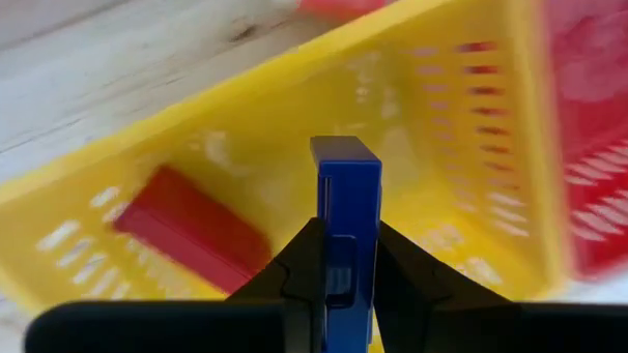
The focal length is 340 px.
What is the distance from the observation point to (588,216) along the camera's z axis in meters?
0.138

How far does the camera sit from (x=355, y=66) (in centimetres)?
13.8

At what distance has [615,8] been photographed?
149 millimetres

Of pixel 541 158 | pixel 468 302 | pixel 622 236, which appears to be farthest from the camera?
pixel 622 236

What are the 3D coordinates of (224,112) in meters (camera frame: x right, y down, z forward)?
(-0.036, -0.026, 0.136)

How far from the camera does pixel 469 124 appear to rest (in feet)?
0.387

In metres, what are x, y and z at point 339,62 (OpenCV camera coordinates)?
(0.010, -0.046, 0.136)

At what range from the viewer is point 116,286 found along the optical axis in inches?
4.74

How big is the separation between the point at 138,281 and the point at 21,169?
6.6 centimetres

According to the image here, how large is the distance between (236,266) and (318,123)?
6.6 cm

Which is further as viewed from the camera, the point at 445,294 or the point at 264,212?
the point at 264,212

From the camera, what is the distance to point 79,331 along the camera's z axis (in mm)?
36

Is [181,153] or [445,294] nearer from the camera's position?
[445,294]

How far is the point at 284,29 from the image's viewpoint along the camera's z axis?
0.430ft

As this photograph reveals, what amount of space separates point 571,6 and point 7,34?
0.736ft

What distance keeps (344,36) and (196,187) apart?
9.3 cm

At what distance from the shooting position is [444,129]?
13.3 cm

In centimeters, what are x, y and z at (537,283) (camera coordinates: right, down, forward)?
(8.2, 3.9, 12.2)

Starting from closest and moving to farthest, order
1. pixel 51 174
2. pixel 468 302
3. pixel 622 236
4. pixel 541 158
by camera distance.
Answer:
pixel 468 302 < pixel 51 174 < pixel 541 158 < pixel 622 236

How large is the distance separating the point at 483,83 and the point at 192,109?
0.085m

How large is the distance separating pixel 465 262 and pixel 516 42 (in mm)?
90

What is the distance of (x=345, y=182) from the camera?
85mm

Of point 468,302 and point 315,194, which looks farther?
point 315,194
